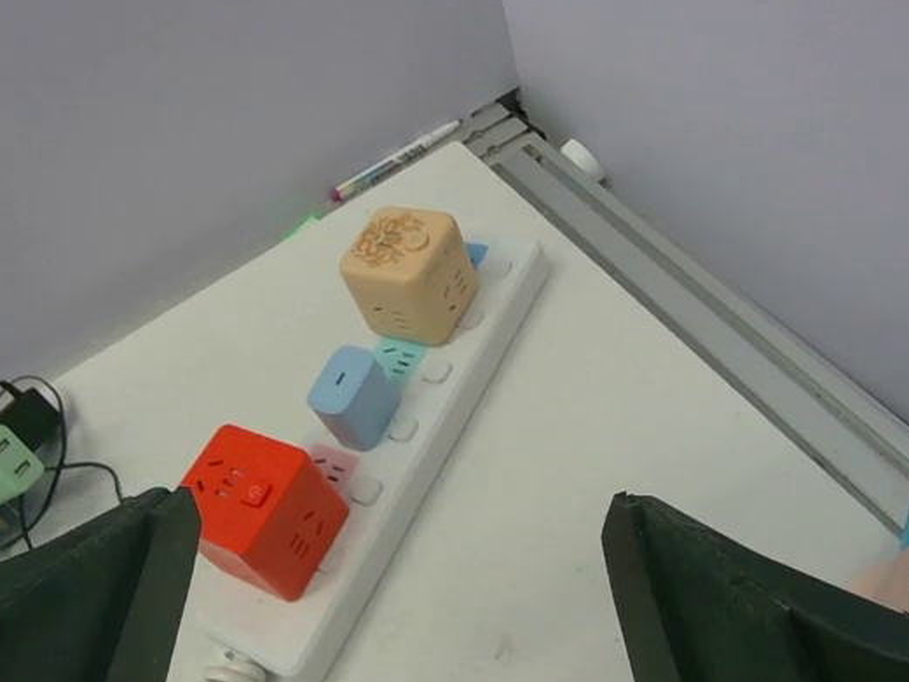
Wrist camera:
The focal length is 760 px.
Give the pixel coordinates of a white strip. If it isn't there, say missing.
(403, 466)
Camera distance of the tan cube? If it isn't there, say missing.
Approx. 16.4in
Where in the image do you see the red cube, and how far from the camera (in inches)? If it isn't there, say missing.
(262, 510), 14.0in
